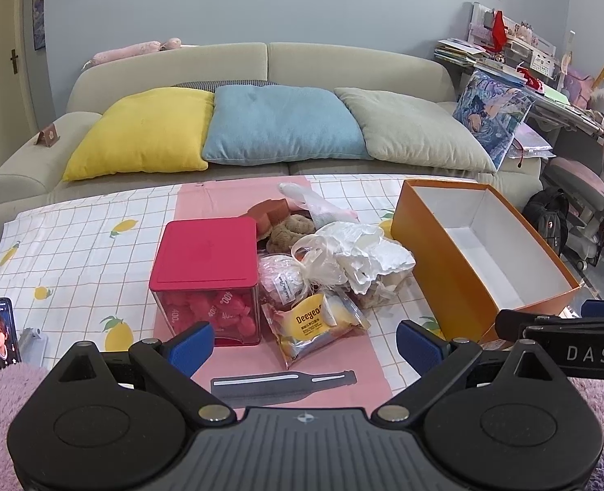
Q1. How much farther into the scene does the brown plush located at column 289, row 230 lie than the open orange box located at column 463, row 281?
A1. Around 12.1 cm

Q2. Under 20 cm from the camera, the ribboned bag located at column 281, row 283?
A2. No

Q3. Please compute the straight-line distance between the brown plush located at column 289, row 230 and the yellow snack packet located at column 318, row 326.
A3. Around 17.1 cm

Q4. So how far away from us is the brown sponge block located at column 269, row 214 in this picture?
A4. Around 50.5 cm

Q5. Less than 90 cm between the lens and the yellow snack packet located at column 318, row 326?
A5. Yes

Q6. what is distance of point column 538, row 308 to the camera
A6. Around 31.6 cm

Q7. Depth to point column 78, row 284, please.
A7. Around 42.5 cm

